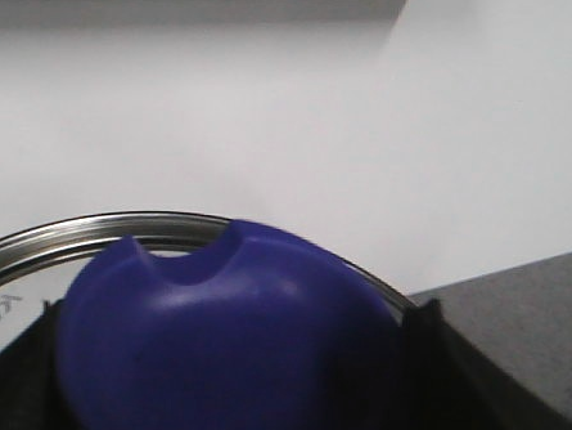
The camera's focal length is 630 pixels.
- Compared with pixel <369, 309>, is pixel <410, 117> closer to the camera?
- No.
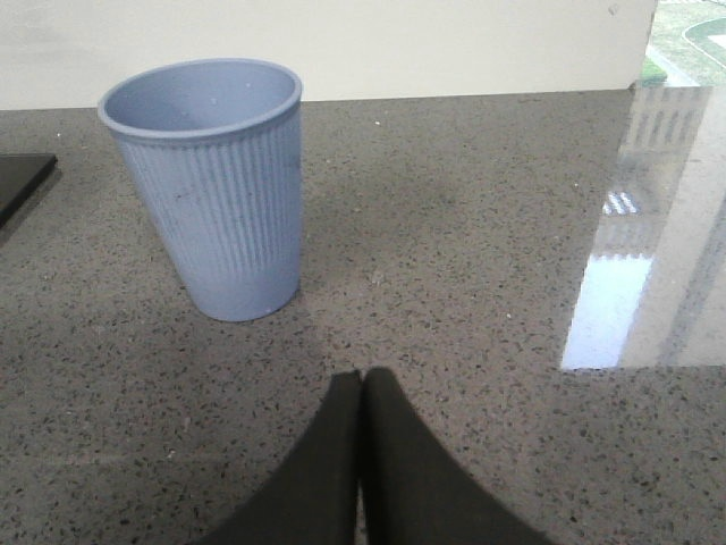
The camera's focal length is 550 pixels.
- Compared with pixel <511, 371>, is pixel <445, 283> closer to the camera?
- No.
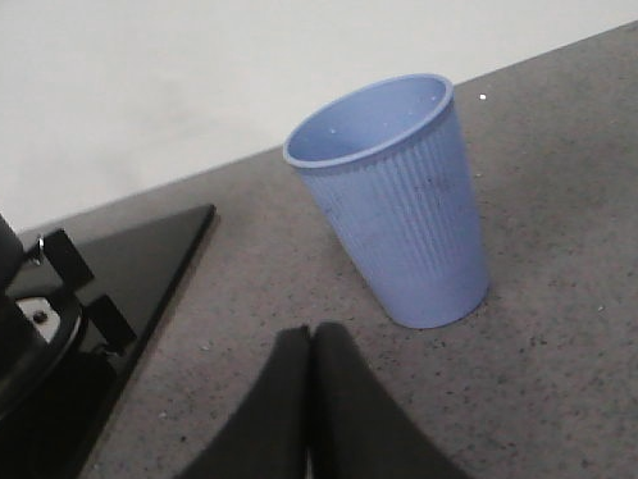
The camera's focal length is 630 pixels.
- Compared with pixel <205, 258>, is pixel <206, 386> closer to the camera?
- Yes.
